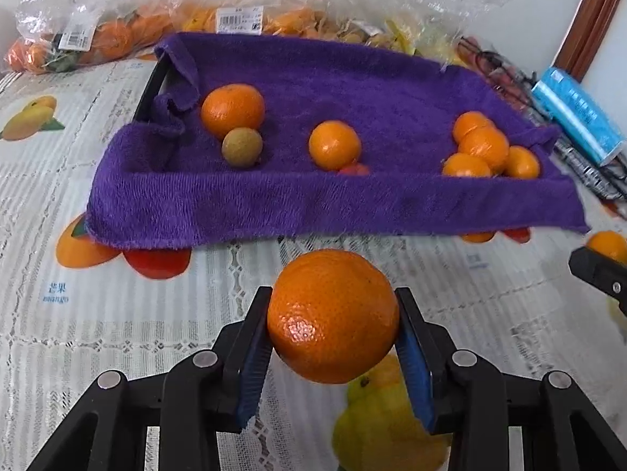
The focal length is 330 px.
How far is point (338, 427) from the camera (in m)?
0.116
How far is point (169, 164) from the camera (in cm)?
18.3
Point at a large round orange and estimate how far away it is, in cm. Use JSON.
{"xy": [333, 314], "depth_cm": 8.7}
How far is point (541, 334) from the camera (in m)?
0.169
